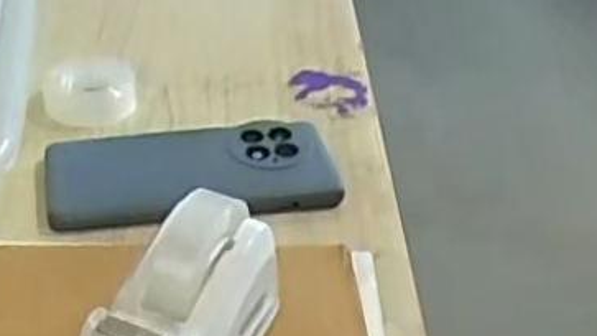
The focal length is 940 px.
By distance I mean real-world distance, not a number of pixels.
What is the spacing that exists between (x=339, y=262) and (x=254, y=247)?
0.097m

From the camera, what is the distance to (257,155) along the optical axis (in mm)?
550

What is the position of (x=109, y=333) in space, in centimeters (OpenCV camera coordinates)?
(-7.3, 6.4, 35.8)

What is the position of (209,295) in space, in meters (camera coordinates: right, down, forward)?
(-0.037, 0.054, 0.396)

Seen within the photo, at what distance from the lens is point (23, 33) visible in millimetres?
587

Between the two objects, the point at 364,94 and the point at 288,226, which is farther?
the point at 364,94

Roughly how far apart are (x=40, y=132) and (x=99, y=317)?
25.6 centimetres

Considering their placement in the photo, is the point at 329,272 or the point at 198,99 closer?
the point at 329,272

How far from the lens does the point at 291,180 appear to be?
0.536 metres

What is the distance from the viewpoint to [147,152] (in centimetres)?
53.9

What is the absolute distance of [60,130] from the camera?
585 millimetres

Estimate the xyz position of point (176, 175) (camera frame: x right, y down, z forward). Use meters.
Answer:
(-0.069, 0.004, 0.530)

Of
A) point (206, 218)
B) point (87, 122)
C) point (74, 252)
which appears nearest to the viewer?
point (206, 218)

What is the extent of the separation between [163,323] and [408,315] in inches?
5.36

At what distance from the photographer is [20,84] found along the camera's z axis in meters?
0.594

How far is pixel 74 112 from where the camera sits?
0.596 meters

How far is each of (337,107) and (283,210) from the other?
12.5 centimetres

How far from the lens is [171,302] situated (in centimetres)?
38.9

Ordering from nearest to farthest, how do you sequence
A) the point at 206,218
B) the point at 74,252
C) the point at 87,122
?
the point at 206,218
the point at 74,252
the point at 87,122

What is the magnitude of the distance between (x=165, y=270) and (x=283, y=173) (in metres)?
0.161

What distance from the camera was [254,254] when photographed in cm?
41.1

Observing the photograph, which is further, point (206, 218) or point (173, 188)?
point (173, 188)

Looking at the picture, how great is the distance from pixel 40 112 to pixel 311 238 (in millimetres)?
209
